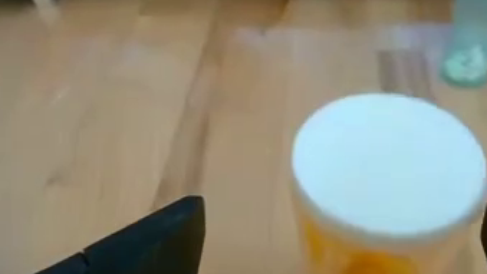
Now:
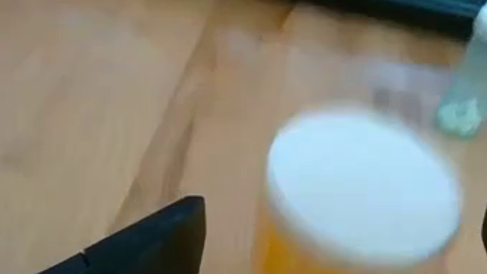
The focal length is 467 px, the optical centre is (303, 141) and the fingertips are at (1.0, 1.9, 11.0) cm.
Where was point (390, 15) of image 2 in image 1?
out of view
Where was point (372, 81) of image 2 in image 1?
[375, 48]
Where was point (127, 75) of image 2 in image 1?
[143, 89]
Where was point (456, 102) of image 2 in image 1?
[460, 52]
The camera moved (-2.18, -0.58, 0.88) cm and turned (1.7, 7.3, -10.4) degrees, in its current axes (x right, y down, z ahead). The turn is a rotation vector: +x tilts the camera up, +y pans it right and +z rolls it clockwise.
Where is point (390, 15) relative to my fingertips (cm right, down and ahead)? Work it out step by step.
Same point in image 1: out of view, so can't triangulate
Depth by eye ≈ 29.3 cm
Right of the camera = (x - centre x) * depth / focal length = (390 - 303) * 29.3 / 467 = 5.5 cm
Down from the camera = (y - centre y) * depth / focal length = (15 - 141) * 29.3 / 467 = -7.9 cm
Offset = (right, down, depth) - fingertips = (5.5, -7.9, 29.3) - (1.0, 1.9, 11.0) = (4.5, -9.8, 18.3) cm
Between the fingers? no
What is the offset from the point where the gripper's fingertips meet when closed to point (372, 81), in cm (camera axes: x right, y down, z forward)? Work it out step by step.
Same point in image 1: (375, 48)
Lens distortion: small
With the camera's turn undone = (375, 48) rotated by (-1.7, -7.3, 10.4) degrees = (329, 72)
Disparity in x = 329 - 372 = -43 px
Pixels from centre = 329 - 303 = 26 px
Depth = (focal length * move right - pixels from centre * move ahead) / disparity = (467 * (-2.18) - 26 * 0.88) / (-43) = (-1018.06 - 22.88) / (-43) = -1040.94 / (-43) = 24.2 cm
Right of the camera = (x - centre x) * depth / focal length = (372 - 303) * 24.2 / 467 = 3.6 cm
Down from the camera = (y - centre y) * depth / focal length = (81 - 141) * 24.2 / 467 = -3.1 cm
Offset = (right, down, depth) - fingertips = (3.6, -3.1, 24.2) - (1.0, 1.9, 11.0) = (2.6, -5.0, 13.2) cm
Between the fingers? no
